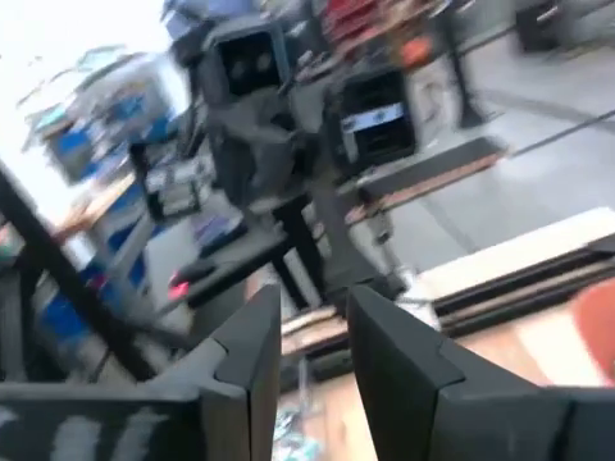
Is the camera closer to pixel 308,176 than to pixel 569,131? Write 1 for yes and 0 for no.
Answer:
1
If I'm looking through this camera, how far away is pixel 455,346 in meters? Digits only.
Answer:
0.07
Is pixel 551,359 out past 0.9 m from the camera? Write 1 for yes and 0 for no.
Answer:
0
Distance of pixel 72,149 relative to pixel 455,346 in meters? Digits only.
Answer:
4.95
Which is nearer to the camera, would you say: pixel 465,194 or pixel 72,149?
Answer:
pixel 465,194
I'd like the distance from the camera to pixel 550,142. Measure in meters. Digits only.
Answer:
2.84
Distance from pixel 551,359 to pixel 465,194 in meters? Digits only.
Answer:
2.36
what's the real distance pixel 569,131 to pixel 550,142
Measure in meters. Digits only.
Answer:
0.15
